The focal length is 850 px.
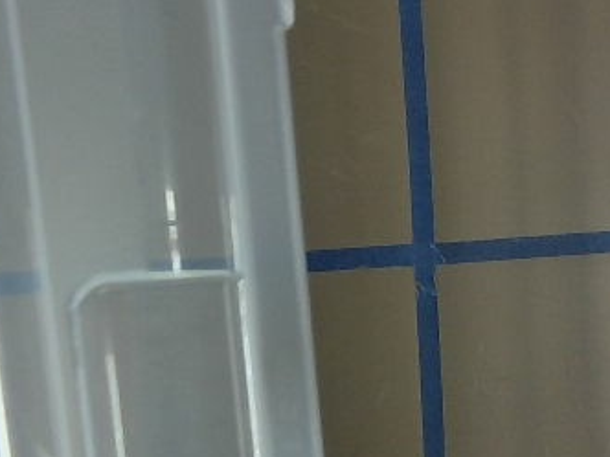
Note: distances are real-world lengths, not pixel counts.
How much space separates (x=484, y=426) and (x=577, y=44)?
0.18 meters

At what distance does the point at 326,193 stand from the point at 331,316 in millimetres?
56

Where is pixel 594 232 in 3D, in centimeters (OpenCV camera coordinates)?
(13.0, 0.2, 38.6)

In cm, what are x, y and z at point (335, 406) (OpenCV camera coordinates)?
(1.4, 8.1, 39.2)

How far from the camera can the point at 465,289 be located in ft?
1.27

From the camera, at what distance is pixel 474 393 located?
394 mm

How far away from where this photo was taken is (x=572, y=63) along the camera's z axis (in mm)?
375

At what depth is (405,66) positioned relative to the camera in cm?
37.2

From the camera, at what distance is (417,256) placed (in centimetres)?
38.4

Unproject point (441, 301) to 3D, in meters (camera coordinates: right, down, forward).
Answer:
(0.062, 0.033, 0.387)

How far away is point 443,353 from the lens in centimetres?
39.0

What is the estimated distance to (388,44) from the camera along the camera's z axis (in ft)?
1.22

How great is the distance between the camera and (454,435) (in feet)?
1.30

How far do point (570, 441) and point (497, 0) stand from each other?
0.20 m

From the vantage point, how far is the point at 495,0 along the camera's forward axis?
370 millimetres

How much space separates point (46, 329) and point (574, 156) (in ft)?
0.81

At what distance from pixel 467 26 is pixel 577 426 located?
0.623 ft

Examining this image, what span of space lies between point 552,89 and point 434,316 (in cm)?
11.4
